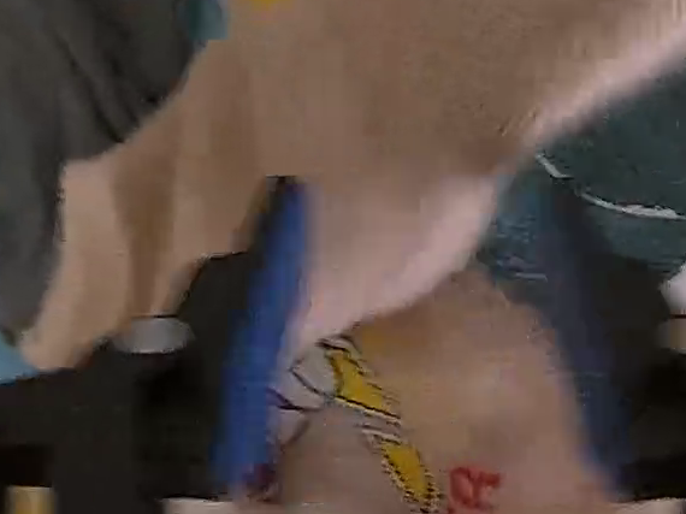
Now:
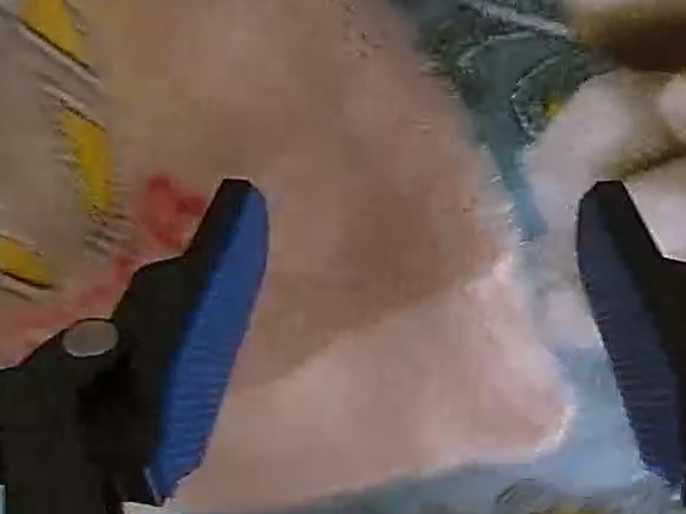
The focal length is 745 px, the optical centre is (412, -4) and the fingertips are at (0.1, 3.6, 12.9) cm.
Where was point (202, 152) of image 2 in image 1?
[483, 450]
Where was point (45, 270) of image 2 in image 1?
out of view
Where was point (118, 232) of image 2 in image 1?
[437, 507]
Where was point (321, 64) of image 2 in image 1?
[544, 388]
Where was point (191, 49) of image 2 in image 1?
[464, 396]
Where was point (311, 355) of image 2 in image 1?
out of view
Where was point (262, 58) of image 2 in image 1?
[509, 392]
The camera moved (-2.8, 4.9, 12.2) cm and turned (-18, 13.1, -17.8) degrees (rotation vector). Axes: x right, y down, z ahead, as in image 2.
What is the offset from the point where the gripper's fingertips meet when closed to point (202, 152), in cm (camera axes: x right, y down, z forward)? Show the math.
In image 1: (483, 450)
Lens distortion: too large to triangulate
Depth by eye ~ 19.1 cm
Right of the camera ~ -5.6 cm
Down from the camera ~ 4.2 cm
Offset = (right, down, depth) - fingertips = (-5.6, 4.2, 19.1) - (0.1, 3.6, 12.9) = (-5.7, 0.6, 6.2) cm
Between the fingers? no
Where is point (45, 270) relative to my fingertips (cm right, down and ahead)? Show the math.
In image 1: out of view, so can't triangulate
Depth by eye ~ 23.0 cm
Right of the camera ~ -13.2 cm
Down from the camera ~ 9.8 cm
Offset = (right, down, depth) - fingertips = (-13.2, 9.8, 23.0) - (0.1, 3.6, 12.9) = (-13.3, 6.2, 10.1) cm
Between the fingers? no
